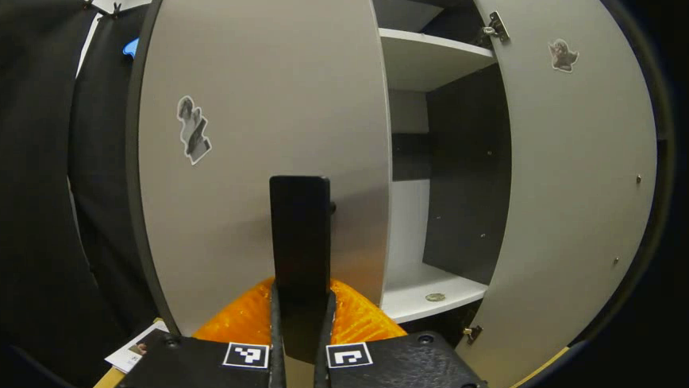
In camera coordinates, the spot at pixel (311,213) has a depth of 0.12 m.
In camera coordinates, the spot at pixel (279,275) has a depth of 0.13 m.
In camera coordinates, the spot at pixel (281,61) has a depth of 0.18 m.
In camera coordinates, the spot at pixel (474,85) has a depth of 0.36 m.
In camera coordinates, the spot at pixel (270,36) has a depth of 0.17 m.
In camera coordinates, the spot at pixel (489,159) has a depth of 0.36 m.
